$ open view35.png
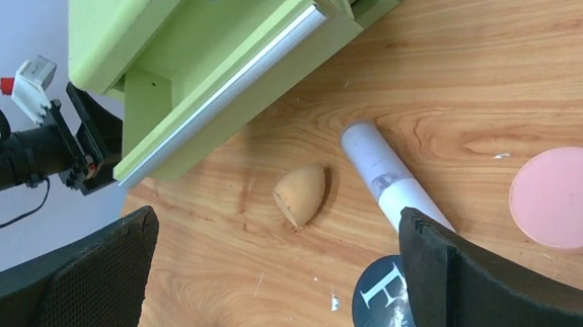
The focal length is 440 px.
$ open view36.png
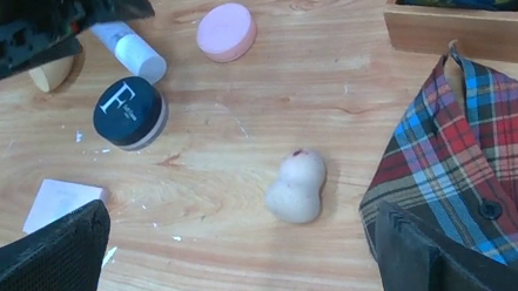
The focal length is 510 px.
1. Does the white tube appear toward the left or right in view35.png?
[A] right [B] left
[A] right
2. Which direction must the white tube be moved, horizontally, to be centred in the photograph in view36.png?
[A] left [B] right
[B] right
